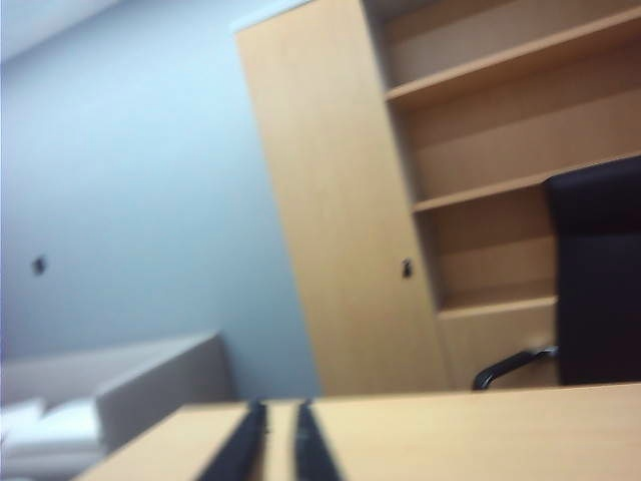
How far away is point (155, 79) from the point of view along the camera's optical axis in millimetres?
1969

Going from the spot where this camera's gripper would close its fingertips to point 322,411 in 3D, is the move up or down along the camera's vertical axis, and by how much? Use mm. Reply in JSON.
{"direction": "down", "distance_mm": 365}

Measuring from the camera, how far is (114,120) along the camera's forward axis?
2.059 meters

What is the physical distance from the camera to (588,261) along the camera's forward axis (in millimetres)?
1140

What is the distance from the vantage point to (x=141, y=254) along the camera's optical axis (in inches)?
83.26

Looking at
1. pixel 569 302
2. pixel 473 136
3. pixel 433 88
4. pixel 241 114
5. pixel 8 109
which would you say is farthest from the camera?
pixel 8 109

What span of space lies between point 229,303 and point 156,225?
48.7 centimetres

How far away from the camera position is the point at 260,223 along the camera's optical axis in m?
1.921

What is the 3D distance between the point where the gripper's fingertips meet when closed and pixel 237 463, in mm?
19

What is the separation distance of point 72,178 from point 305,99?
138.5cm

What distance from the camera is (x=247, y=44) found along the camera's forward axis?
4.757 feet

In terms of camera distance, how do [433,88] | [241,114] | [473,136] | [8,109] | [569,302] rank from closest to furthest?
[569,302]
[433,88]
[473,136]
[241,114]
[8,109]

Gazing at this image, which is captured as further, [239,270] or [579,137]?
[239,270]

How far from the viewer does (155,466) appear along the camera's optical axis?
937 mm

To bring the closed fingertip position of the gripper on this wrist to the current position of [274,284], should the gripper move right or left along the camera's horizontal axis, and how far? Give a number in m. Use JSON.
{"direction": "left", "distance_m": 0.210}

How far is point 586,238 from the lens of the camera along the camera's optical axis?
3.715 feet

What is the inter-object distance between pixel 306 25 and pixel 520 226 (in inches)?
37.88

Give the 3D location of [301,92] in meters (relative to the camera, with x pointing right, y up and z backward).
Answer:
(-0.075, 0.454, -1.415)

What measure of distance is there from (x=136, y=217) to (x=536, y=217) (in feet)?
5.484

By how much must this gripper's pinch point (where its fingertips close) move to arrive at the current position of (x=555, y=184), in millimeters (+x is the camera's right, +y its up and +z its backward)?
(588, 174, -1062)

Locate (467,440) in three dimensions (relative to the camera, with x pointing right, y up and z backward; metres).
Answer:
(0.248, -0.355, -0.807)

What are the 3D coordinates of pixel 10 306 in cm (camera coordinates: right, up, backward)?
(-169.8, -36.1, -245.7)

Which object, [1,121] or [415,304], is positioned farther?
[1,121]

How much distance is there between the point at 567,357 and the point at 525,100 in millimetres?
808

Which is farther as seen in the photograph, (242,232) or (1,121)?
(1,121)

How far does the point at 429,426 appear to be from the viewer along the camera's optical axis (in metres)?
0.887

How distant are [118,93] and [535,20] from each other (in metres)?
1.687
